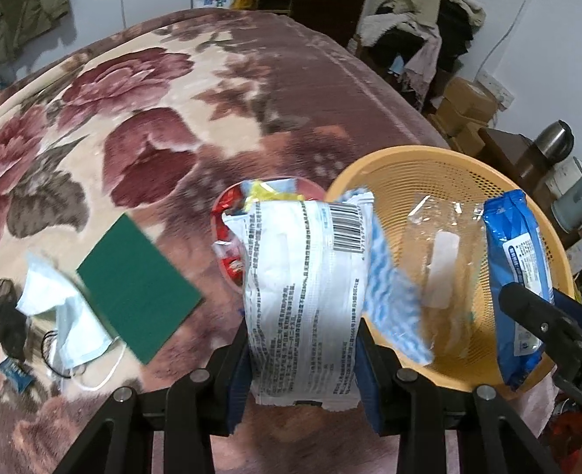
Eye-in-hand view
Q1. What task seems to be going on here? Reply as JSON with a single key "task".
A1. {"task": "picking up packets and putting them in a round container"}

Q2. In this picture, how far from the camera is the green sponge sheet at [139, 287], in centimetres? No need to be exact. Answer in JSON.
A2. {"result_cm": 25}

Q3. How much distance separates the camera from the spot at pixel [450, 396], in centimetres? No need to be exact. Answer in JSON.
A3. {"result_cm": 6}

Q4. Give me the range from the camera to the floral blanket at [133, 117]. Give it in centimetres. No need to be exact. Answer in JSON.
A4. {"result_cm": 42}

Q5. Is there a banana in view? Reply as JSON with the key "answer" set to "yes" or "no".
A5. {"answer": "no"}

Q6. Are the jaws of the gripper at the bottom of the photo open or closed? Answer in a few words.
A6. Closed around something

